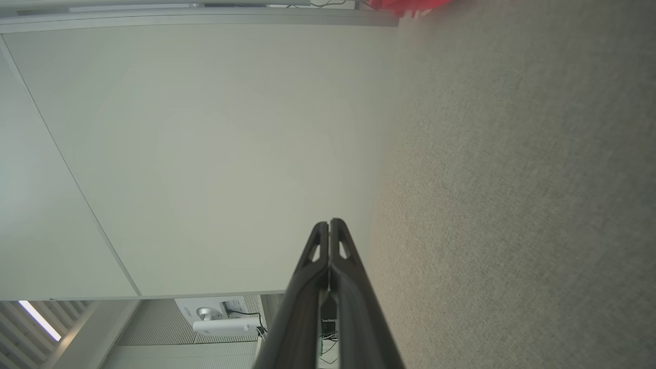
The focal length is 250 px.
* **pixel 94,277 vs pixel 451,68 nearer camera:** pixel 451,68
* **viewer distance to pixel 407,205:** 0.30 m
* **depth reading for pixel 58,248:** 0.74 m
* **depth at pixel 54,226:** 0.70 m
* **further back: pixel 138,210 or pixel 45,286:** pixel 45,286
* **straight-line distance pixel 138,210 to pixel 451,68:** 0.80 m
